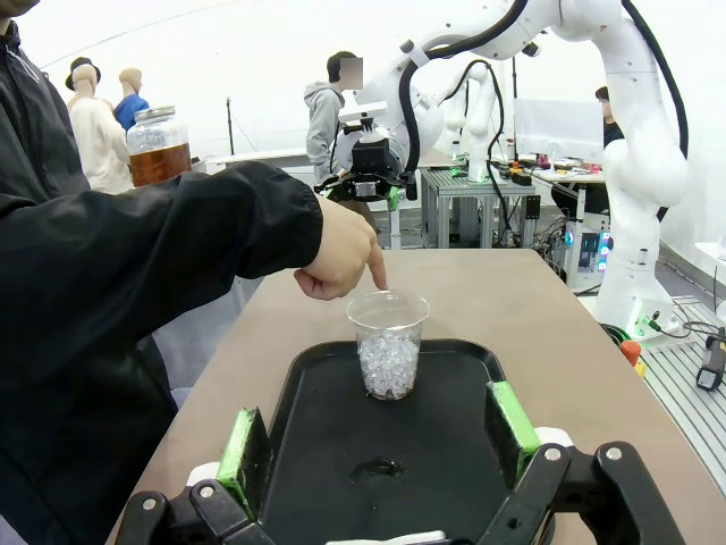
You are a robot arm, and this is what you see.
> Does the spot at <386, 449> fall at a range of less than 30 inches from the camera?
yes
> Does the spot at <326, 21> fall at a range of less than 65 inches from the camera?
no
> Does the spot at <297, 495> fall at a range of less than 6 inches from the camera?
no
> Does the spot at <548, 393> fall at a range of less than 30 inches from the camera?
yes
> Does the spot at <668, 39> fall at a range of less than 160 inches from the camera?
yes
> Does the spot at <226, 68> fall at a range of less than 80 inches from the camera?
no
